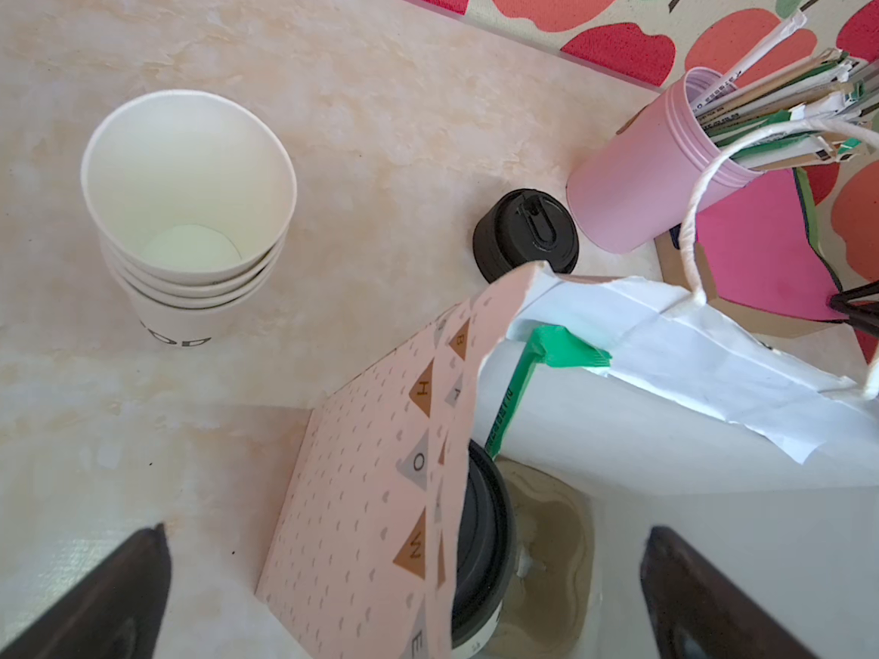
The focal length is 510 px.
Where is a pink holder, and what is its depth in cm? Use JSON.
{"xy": [629, 190], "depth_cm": 47.5}
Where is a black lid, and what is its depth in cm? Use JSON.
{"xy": [528, 227], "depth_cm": 43.8}
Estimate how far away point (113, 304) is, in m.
0.337
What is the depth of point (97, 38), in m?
0.407
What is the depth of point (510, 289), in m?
0.146
